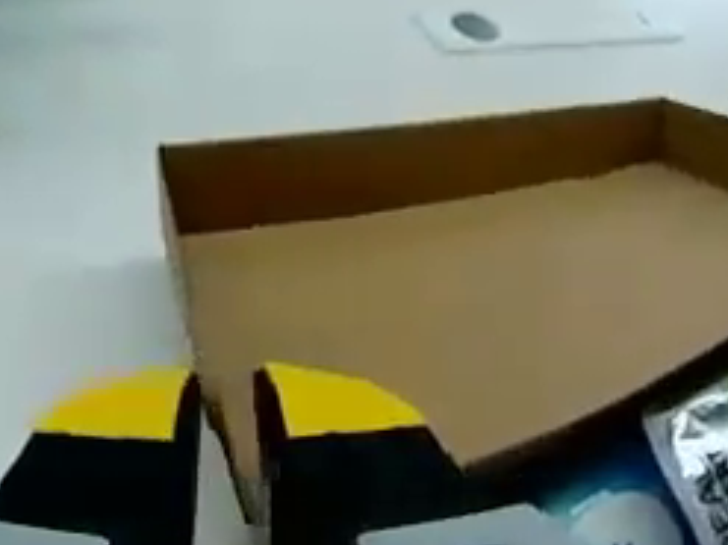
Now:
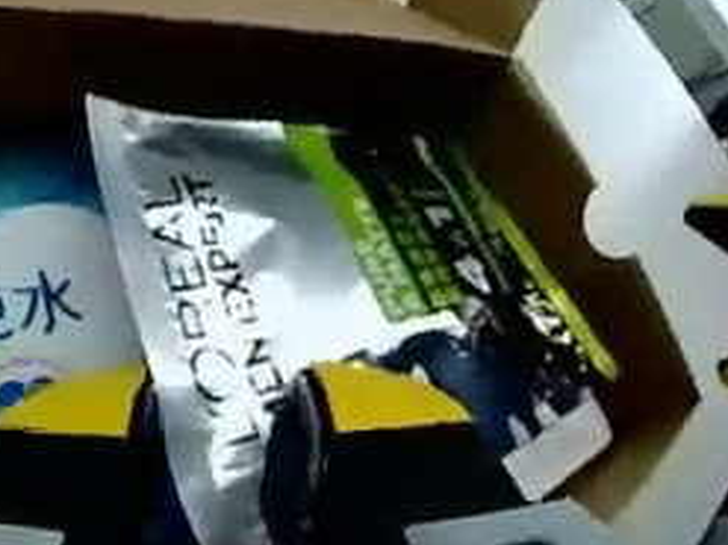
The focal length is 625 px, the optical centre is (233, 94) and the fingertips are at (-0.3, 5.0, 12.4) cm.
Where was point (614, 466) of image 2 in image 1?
out of view
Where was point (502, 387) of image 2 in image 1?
out of view
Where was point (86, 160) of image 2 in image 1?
[651, 462]
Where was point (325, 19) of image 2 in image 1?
out of view
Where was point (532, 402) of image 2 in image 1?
out of view
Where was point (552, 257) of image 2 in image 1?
out of view
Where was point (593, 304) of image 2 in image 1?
out of view
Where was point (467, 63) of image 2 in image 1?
out of view
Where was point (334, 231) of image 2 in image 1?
out of view
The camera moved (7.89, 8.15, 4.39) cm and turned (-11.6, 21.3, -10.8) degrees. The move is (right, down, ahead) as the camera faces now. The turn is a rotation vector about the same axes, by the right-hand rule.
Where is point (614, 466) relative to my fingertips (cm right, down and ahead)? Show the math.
Match in image 1: out of view, so can't triangulate
Depth by eye ≈ 14.1 cm
Right of the camera ≈ 11.8 cm
Down from the camera ≈ 11.6 cm
From the fingertips = (right, down, depth) − fingertips = (11.8, 11.6, 14.1) − (-0.3, 5.0, 12.4) = (12.1, 6.6, 1.7) cm
Between the fingers? no
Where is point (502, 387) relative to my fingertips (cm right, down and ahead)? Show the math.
Match in image 1: out of view, so can't triangulate
Depth by eye ≈ 14.5 cm
Right of the camera ≈ 7.3 cm
Down from the camera ≈ 8.0 cm
From the fingertips = (right, down, depth) − fingertips = (7.3, 8.0, 14.5) − (-0.3, 5.0, 12.4) = (7.6, 3.0, 2.1) cm
Between the fingers? no
